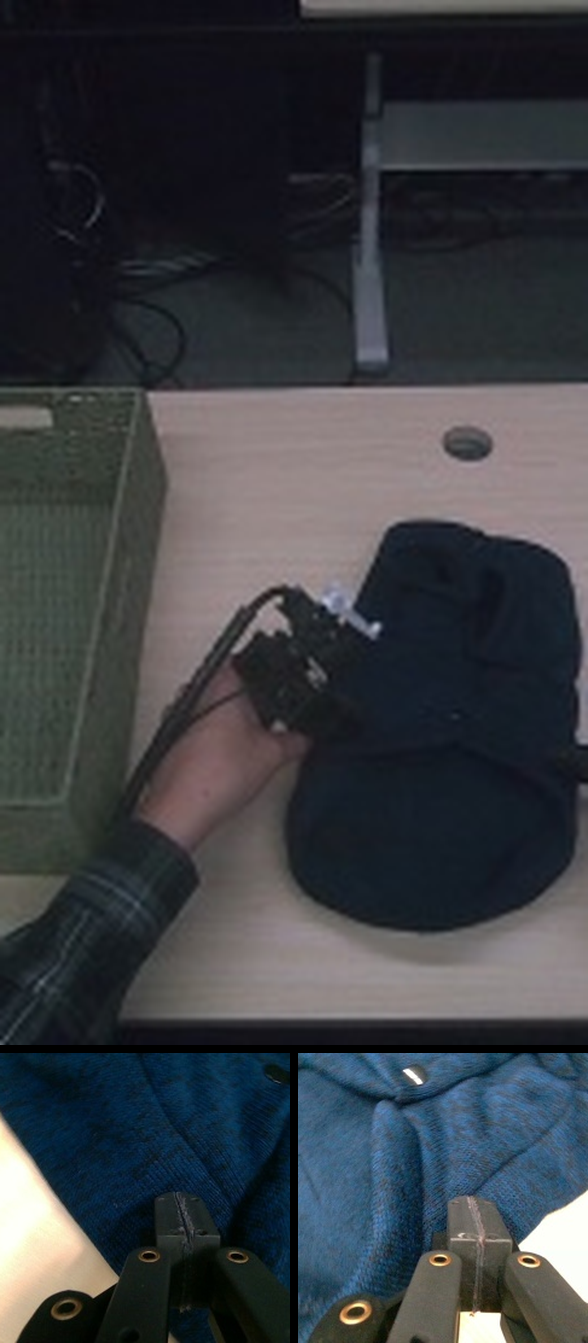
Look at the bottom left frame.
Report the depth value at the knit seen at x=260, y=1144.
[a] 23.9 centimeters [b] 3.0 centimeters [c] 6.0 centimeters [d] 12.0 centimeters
[d]
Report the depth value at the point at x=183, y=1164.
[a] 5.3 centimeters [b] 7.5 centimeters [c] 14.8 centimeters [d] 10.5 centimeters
[d]
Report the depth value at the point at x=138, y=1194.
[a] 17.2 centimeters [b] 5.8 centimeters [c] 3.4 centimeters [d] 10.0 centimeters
[d]
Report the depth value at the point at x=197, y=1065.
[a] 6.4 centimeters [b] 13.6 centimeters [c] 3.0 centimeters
[b]
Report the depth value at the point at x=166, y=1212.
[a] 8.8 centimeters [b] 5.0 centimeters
[a]
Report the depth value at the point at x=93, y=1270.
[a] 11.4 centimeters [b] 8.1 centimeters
[a]
